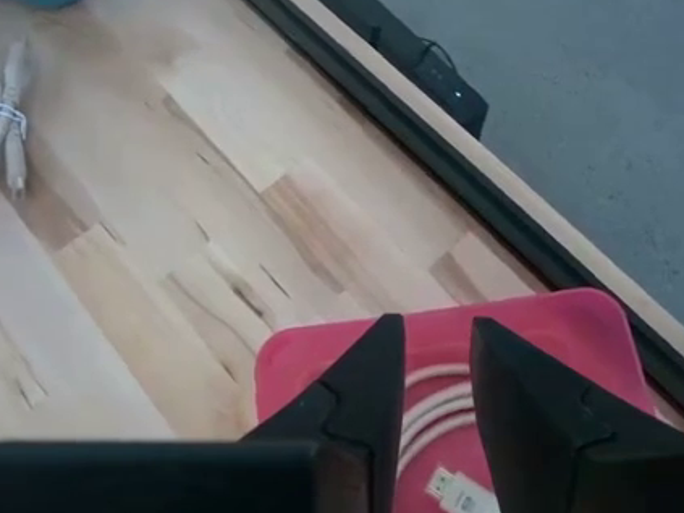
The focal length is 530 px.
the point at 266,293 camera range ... 342 mm
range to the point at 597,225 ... 1255 mm
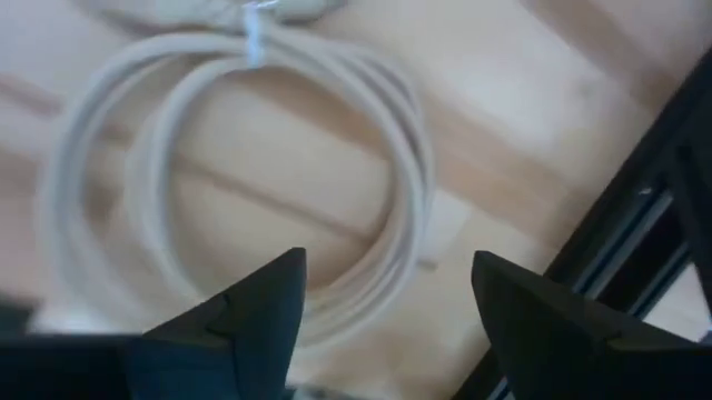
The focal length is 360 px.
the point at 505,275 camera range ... 87 mm
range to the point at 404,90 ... 165 mm
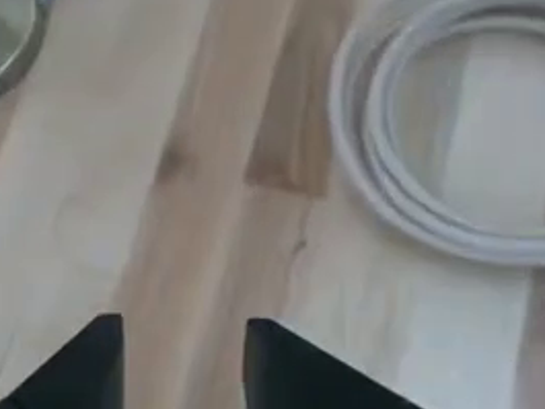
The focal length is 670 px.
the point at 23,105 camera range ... 348 mm
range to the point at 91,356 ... 84 mm
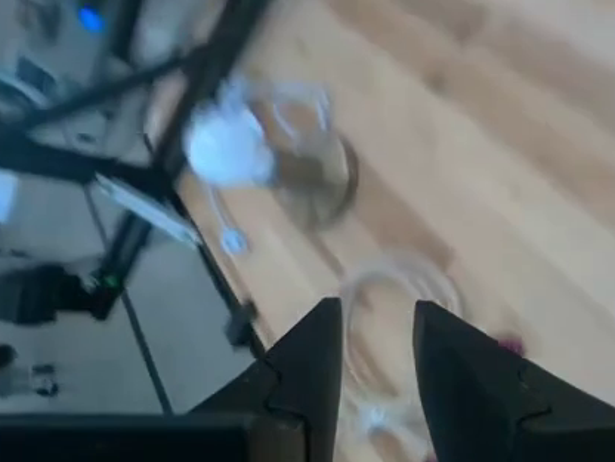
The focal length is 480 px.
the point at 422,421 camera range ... 385 mm
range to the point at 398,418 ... 390 mm
